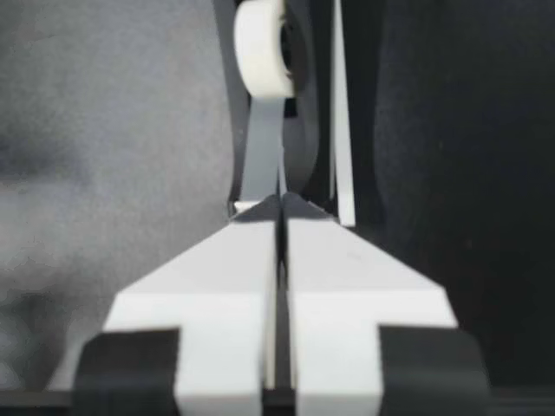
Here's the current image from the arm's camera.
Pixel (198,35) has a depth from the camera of 35.6 cm.
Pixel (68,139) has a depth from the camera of 39.6 cm.
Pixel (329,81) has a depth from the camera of 30.3 cm.
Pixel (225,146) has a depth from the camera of 35.1 cm.
